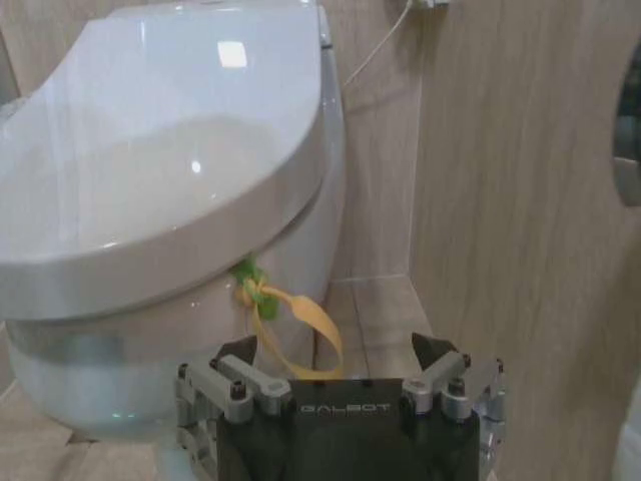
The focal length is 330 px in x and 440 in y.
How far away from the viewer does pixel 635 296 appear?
0.295m

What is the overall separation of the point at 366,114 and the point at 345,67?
102mm

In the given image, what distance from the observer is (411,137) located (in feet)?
2.795

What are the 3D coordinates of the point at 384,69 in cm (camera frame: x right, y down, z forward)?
(15.3, -32.5, 80.4)

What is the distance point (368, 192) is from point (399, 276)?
8.61 inches

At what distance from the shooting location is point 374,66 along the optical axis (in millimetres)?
802

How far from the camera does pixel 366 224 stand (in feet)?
3.017

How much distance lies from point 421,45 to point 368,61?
5.25 inches

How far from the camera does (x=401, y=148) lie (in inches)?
33.88

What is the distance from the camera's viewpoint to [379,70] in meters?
0.805

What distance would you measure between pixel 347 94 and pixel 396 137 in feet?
0.507

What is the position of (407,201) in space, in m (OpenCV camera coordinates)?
(0.236, -0.086, 0.905)

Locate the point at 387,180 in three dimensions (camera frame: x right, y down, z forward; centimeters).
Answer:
(17.6, -12.8, 88.5)

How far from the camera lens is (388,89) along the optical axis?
0.818 meters

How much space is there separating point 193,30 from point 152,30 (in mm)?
61

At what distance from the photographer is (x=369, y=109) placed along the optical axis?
2.729 ft

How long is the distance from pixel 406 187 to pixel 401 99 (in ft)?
0.581

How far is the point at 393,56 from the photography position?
797 mm
